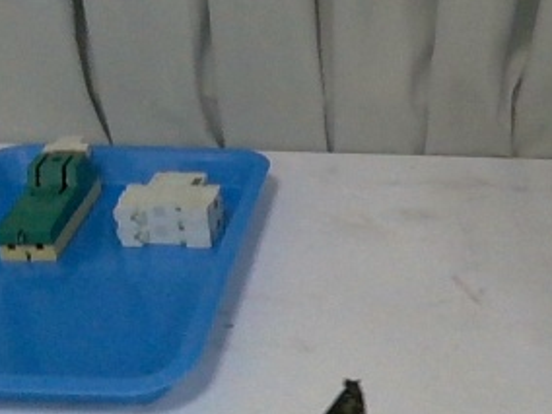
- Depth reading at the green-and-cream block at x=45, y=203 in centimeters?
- 69.6 cm
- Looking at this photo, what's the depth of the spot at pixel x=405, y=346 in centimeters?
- 51.1 cm
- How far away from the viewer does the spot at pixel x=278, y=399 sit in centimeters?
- 47.8 cm
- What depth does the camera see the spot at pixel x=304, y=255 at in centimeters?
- 61.9 cm
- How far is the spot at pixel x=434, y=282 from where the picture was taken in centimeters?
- 57.5 cm
